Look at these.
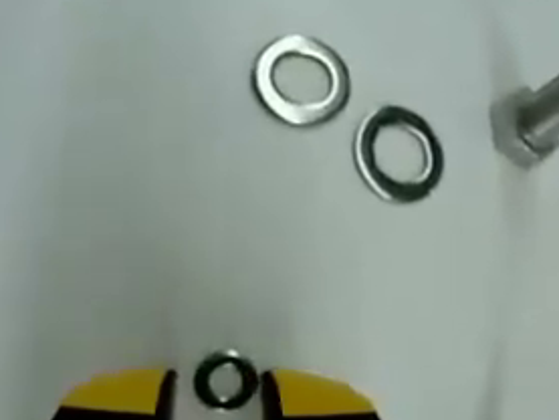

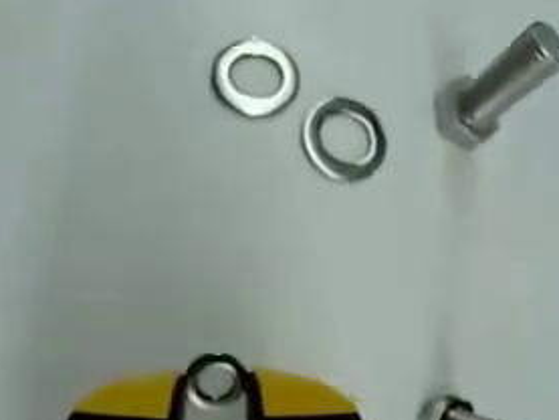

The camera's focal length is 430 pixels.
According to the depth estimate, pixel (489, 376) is 6 inches from the camera.
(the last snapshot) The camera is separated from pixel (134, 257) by 6 inches.
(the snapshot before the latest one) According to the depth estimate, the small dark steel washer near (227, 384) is 5 inches from the camera.
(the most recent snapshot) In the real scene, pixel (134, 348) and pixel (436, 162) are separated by 5 inches, point to point.
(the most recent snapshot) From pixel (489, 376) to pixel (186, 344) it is 5 inches.
